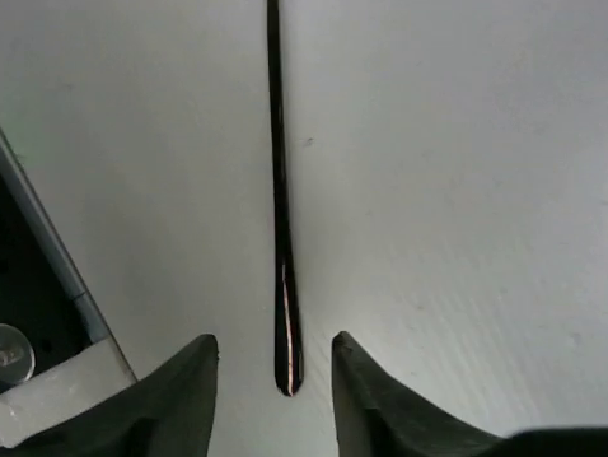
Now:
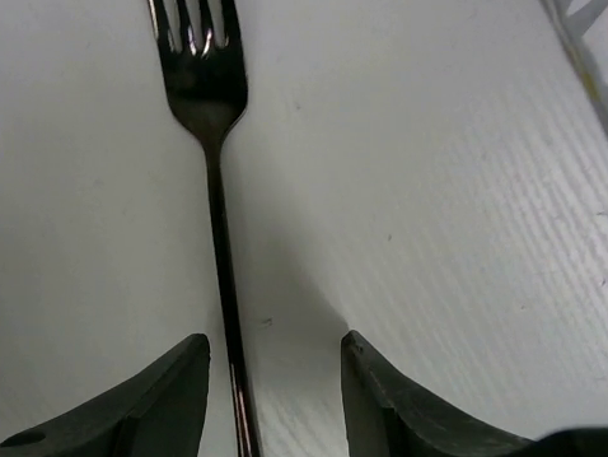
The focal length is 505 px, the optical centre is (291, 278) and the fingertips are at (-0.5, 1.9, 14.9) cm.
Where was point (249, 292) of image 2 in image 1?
[294, 122]
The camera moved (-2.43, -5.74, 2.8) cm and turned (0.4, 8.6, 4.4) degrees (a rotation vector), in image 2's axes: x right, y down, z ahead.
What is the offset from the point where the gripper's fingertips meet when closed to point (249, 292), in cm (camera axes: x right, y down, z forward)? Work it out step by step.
In image 1: (294, 122)
Lens distortion: small
With the camera's turn undone = (294, 122) rotated by (-0.4, -8.6, -4.4) degrees = (206, 127)
Shift in y = 127 - 292 = -165 px
Pixels from centre = 127 - 278 = -151 px
Depth = (focal length · move down - pixels from centre · move ahead) / shift = (505 · (-5.74) - (-151) · 2.8) / (-165) = (-2898.7 - (-422.8)) / (-165) = -2475.9 / (-165) = 15.0 cm
Right of the camera = (x - centre x) · depth / focal length = (249 - 291) · 15.0 / 505 = -1.2 cm
Down from the camera = (y - centre y) · depth / focal length = (292 - 278) · 15.0 / 505 = 0.4 cm
Offset = (right, down, depth) - fingertips = (-1.2, 0.4, 15.0) - (-0.5, 1.9, 14.9) = (-0.7, -1.5, 0.1) cm
Is that point where the fingertips would close? maybe
